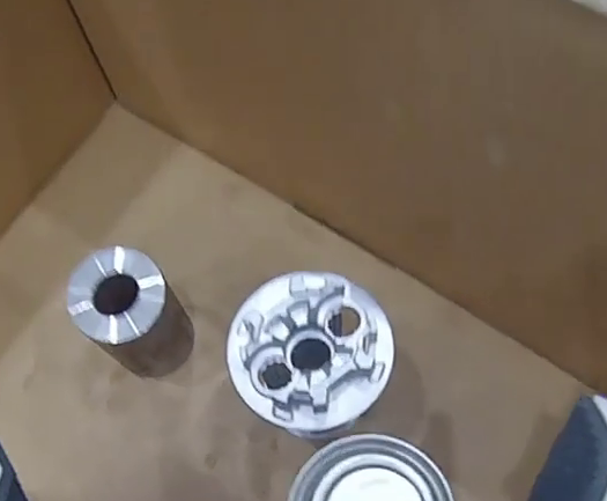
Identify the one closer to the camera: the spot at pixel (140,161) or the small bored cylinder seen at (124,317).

The small bored cylinder seen at (124,317)

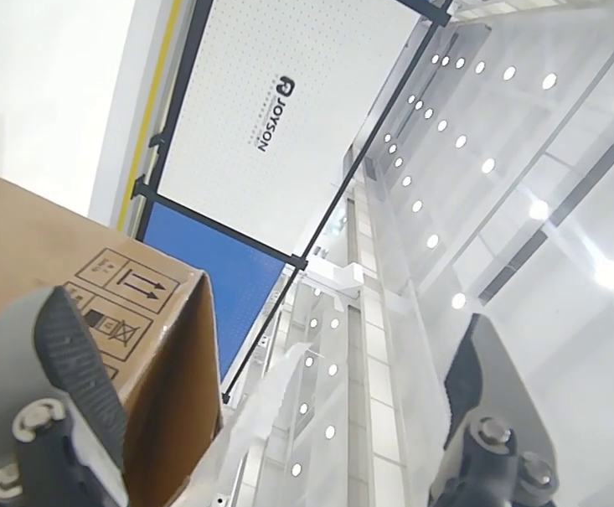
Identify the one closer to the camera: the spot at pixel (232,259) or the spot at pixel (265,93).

The spot at pixel (265,93)

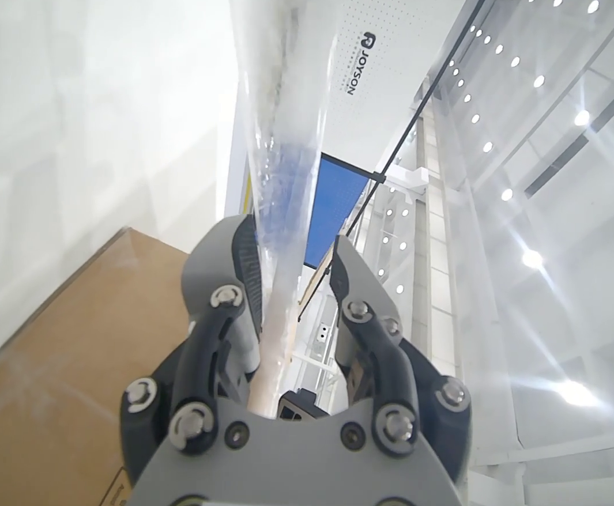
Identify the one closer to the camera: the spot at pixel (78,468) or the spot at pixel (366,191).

The spot at pixel (78,468)

